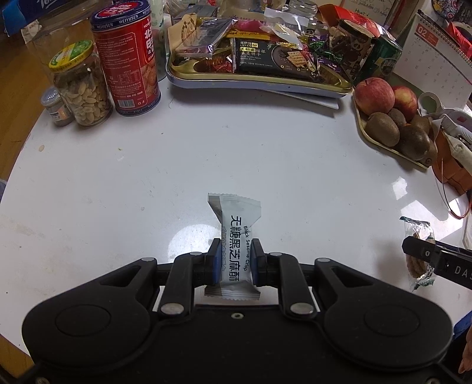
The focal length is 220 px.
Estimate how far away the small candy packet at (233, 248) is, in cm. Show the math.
Real span ~ 6.5 cm
Endpoints: (232, 299), (235, 195)
Apparent span = sqrt((235 - 232)**2 + (299 - 195)**2) = 104 px
Distance = focal length * real span / apparent span = 220 * 6.5 / 104 = 13.8 cm
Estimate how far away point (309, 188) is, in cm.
24.7
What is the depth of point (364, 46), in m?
0.28
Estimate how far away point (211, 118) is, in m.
0.28
